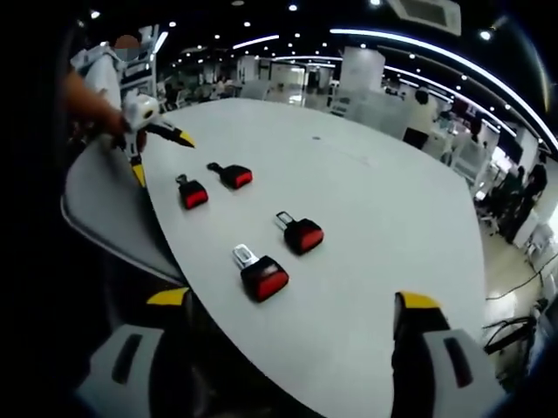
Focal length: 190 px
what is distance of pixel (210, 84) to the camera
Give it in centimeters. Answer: Roughly 390.0 cm
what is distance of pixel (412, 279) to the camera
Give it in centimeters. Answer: Roughly 24.1 cm
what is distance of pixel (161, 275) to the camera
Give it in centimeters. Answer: Roughly 20.4 cm
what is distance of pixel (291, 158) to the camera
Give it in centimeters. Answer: Roughly 52.7 cm
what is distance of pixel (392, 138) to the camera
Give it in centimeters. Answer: Roughly 88.2 cm
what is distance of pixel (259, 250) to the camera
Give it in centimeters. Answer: Roughly 27.8 cm
